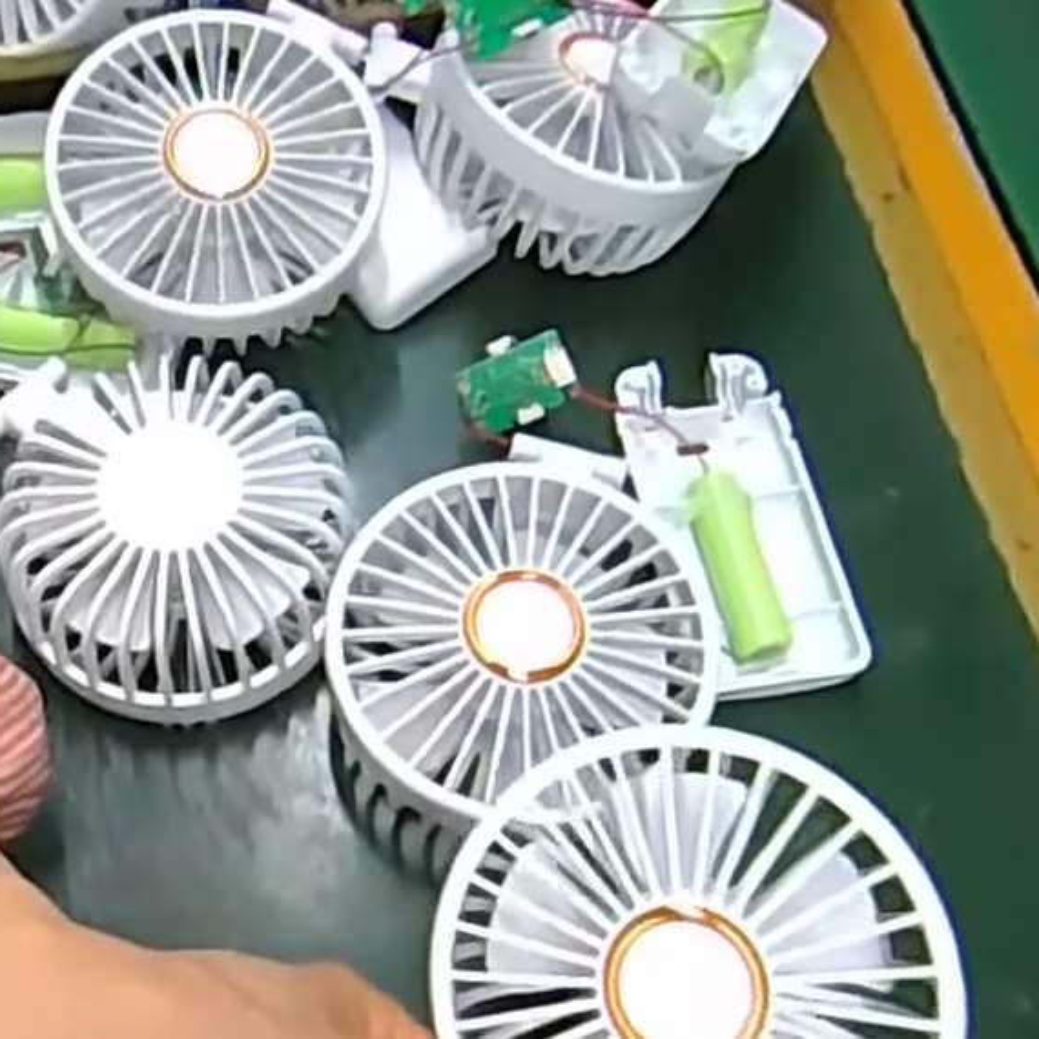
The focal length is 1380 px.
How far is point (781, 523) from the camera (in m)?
0.348
